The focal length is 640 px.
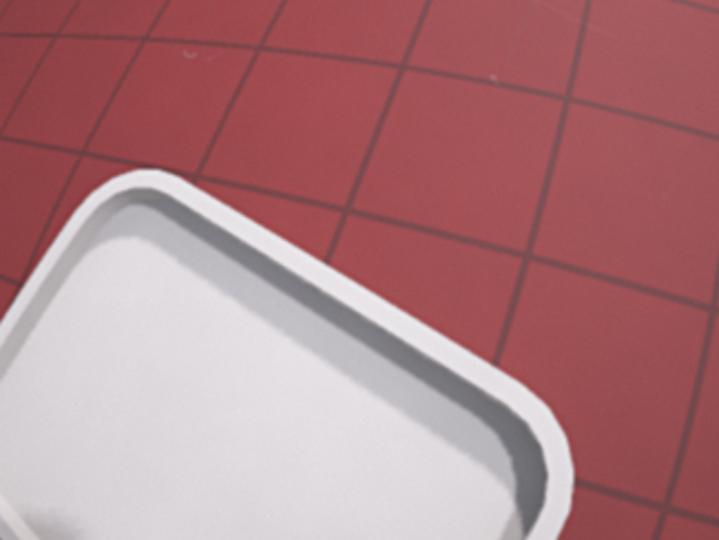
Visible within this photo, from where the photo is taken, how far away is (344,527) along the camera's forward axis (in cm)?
13.6

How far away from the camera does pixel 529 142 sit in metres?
0.163

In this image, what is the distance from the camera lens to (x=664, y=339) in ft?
0.452

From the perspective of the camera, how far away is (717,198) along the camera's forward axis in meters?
0.146

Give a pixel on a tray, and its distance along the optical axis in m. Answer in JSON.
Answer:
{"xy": [251, 459], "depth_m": 0.146}

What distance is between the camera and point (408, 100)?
0.575ft

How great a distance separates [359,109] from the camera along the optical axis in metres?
0.178

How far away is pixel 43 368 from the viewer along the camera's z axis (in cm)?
16.8
